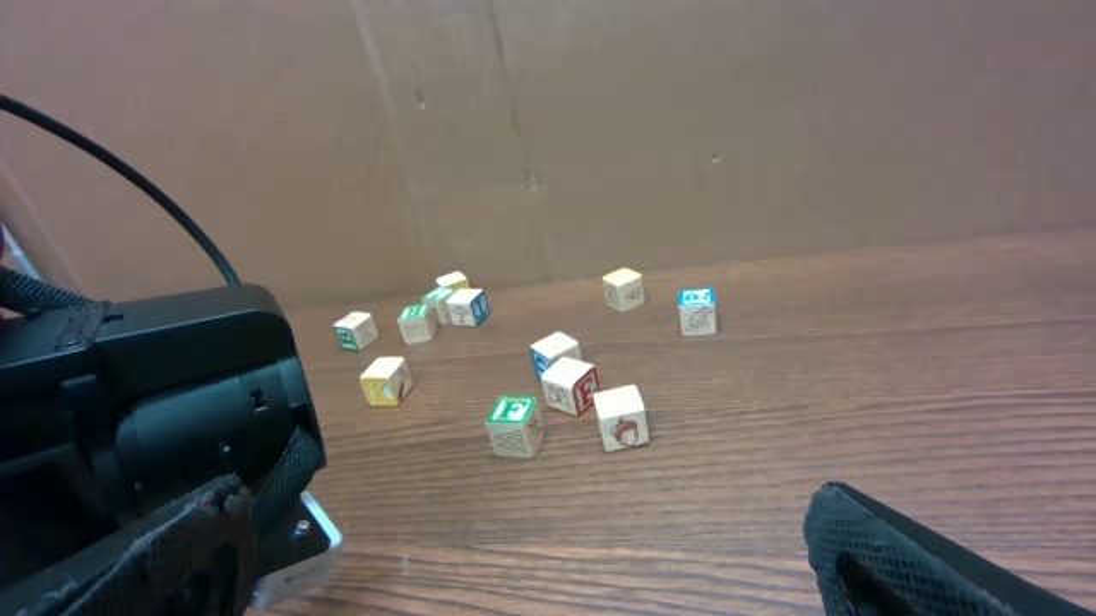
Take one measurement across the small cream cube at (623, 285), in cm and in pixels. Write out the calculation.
Actual size: about 4.2 cm
Edges: (620, 269), (628, 311)
Size in the image = sqrt((628 - 620)^2 + (311 - 269)^2) = 43 px
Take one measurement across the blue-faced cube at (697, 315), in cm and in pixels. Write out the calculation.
Actual size: about 3.8 cm
Edges: (696, 290), (698, 334)
Size in the image = sqrt((698 - 696)^2 + (334 - 290)^2) = 44 px
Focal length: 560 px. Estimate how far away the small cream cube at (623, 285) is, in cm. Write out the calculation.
Distance = focal length * actual size / size in the image = 560 * 4.2 / 43 = 54.7 cm
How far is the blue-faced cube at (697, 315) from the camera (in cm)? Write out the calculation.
Distance = focal length * actual size / size in the image = 560 * 3.8 / 44 = 48.4 cm
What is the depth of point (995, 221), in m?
0.537
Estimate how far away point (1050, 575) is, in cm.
24.6
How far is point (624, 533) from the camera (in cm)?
31.4
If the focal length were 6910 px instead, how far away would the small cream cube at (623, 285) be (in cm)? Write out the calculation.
Distance = focal length * actual size / size in the image = 6910 * 4.2 / 43 = 674.9 cm
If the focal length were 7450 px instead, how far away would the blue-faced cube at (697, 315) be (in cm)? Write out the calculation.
Distance = focal length * actual size / size in the image = 7450 * 3.8 / 44 = 643.4 cm
